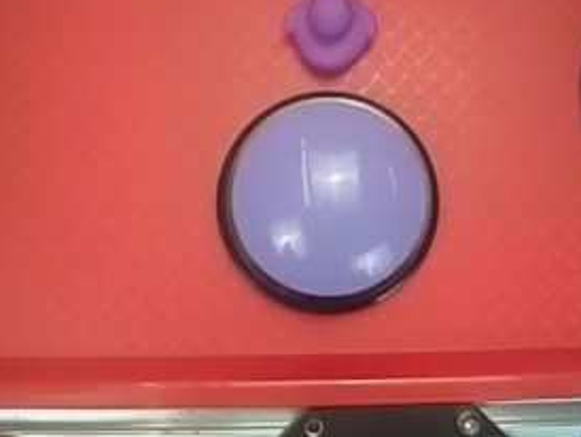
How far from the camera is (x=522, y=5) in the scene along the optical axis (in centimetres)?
29.0

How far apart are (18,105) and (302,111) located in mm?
123

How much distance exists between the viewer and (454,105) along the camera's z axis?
28.8cm

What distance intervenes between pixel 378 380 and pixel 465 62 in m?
0.136

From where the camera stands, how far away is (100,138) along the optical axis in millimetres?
294

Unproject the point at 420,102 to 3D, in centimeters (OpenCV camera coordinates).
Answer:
(5.4, -4.8, 28.9)

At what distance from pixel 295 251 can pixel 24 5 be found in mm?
159

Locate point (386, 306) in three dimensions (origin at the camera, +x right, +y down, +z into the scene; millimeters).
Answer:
(39, 36, 284)

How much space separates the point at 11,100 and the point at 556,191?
0.230 meters

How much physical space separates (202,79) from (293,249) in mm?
86

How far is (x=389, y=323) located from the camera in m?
0.284

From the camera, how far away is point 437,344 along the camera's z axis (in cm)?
28.3

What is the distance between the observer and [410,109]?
288 millimetres

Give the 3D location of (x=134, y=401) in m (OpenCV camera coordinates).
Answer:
(-0.062, 0.073, 0.280)

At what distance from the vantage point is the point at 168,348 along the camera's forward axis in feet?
0.944

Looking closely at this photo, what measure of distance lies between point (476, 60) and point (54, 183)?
0.599 ft

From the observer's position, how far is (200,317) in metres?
0.288

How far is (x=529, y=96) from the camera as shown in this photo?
287 millimetres
